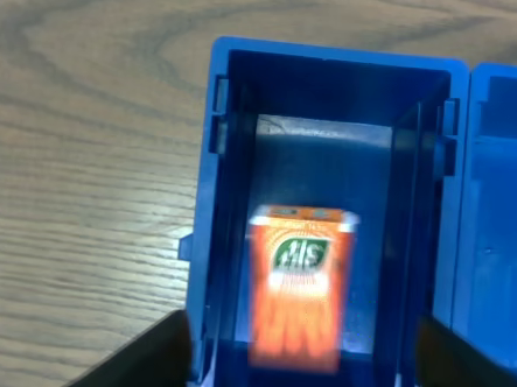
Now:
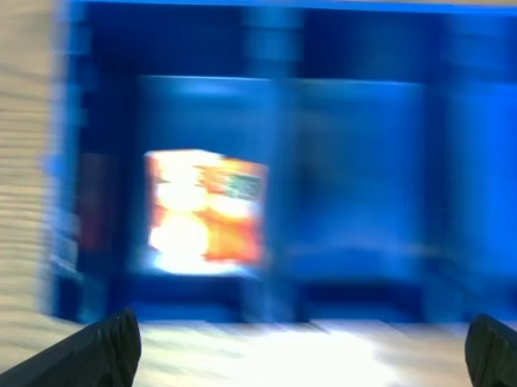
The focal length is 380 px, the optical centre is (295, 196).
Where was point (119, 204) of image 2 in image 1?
[231, 271]
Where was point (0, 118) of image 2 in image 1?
[94, 151]
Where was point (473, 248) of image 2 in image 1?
out of view
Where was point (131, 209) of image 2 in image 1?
[238, 272]
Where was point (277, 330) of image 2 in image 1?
out of view
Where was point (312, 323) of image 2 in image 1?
out of view
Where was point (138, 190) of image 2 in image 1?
[246, 251]
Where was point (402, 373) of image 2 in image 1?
out of view
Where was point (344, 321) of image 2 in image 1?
out of view
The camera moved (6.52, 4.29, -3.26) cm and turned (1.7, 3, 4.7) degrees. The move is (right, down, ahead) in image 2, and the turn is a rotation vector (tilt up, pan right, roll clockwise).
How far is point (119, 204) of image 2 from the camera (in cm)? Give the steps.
Match in image 1: (231, 271)
Lens distortion: small
Corrected for the turn = (231, 271) rotated by (-1.7, -3, -4.7) degrees = (217, 289)
Shift in x = 217 - 119 = 98 px
Pixels from centre = 217 - 295 = -78 px
Depth = (focal length × move right - pixels from centre × move ahead) / shift = (380 × 6.52 - (-78) × (-3.26)) / 98 = (2477.6 - 254.28) / 98 = 2223.32 / 98 = 22.7 cm
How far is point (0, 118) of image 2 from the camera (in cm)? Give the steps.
Match in image 1: (94, 151)
Lens distortion: small
Corrected for the turn = (94, 151) rotated by (-1.7, -3, -4.7) degrees = (66, 179)
Shift in x = 66 - 0 = 66 px
Pixels from centre = 66 - 295 = -229 px
Depth = (focal length × move right - pixels from centre × move ahead) / shift = (380 × 6.52 - (-229) × (-3.26)) / 66 = (2477.6 - 746.54) / 66 = 1731.06 / 66 = 26.2 cm
